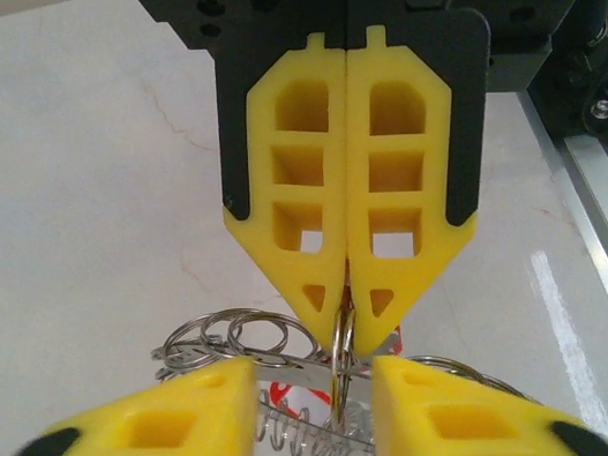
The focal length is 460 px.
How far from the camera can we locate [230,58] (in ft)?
0.299

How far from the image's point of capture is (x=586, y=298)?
0.261m

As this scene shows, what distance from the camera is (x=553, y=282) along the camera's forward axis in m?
0.270

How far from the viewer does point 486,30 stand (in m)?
0.082

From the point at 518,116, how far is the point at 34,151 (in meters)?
0.434

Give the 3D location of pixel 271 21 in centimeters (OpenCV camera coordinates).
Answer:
(-0.7, -4.2, 9.0)

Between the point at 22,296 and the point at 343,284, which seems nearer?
the point at 343,284

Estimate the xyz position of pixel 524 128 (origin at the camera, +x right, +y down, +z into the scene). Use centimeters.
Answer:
(16.3, -7.4, 33.1)

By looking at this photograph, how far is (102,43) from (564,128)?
1.574 ft

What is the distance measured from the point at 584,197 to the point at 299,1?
276 mm

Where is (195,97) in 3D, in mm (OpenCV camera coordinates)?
(-103, -124, 426)

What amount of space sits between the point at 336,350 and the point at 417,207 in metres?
0.035

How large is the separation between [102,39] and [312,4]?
20.24 inches

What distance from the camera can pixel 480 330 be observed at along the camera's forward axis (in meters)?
0.265

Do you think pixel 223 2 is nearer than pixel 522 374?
Yes

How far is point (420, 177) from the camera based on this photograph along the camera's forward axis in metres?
0.093

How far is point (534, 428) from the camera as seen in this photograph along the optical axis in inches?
2.49

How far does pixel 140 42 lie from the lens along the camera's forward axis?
495 mm

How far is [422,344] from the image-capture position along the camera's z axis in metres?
0.268

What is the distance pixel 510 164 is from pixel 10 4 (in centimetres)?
71.5

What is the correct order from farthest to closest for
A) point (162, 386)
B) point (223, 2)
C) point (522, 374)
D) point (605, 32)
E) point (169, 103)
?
point (169, 103) → point (605, 32) → point (522, 374) → point (223, 2) → point (162, 386)

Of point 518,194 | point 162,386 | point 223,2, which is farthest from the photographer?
point 518,194
